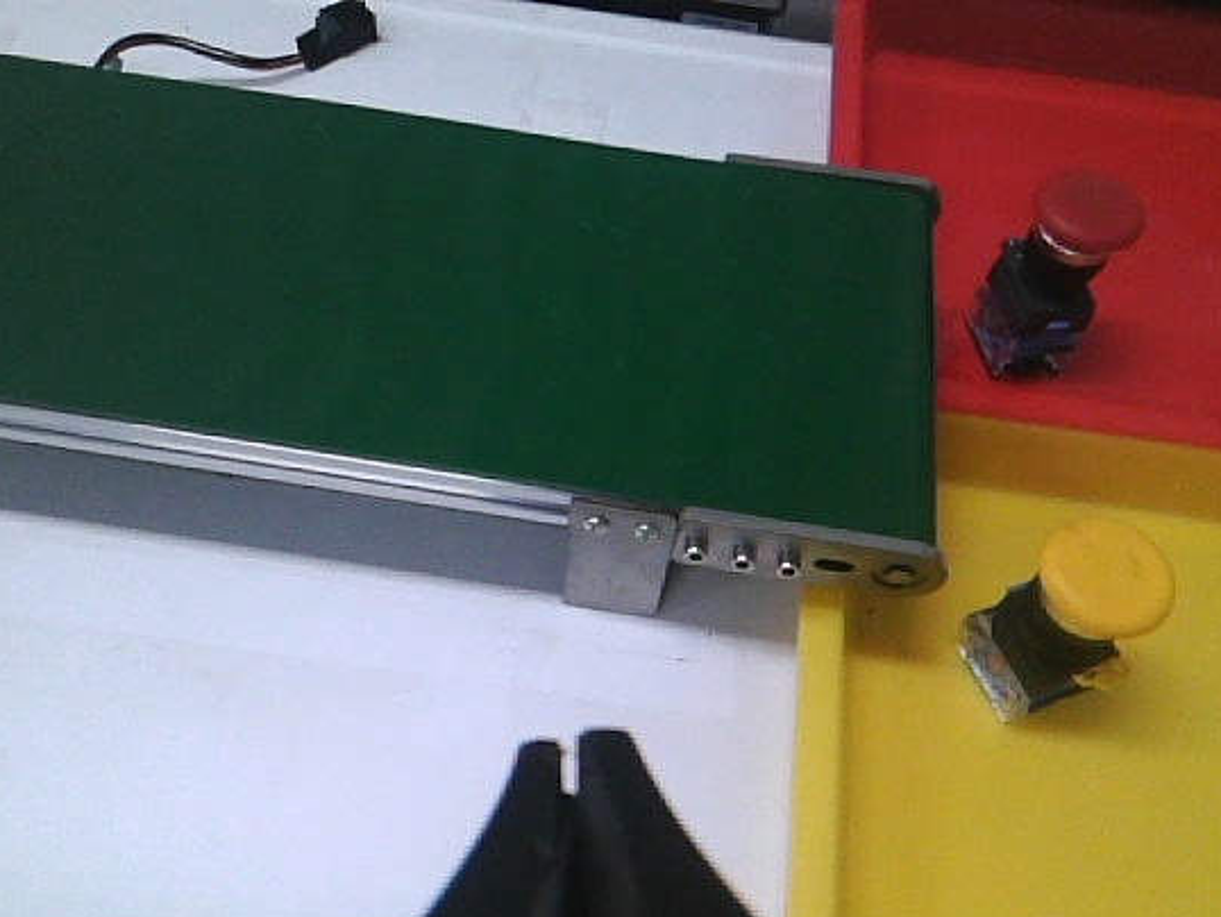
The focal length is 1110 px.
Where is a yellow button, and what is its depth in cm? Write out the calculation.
Position in the image: (1106, 577)
Edges: (1040, 578), (1172, 578)
Size in the image = 1172 - 1040 = 132 px
Actual size ≈ 3.7 cm
Distance from the camera = focal length * actual size / size in the image = 1110 * 3.7 / 132 = 31.1 cm
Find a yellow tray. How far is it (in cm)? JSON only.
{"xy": [1056, 897], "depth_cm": 34.9}
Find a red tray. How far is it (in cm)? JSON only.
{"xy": [979, 96], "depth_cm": 53.9}
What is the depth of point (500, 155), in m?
0.405
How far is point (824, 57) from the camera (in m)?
0.548
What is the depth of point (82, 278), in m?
0.370
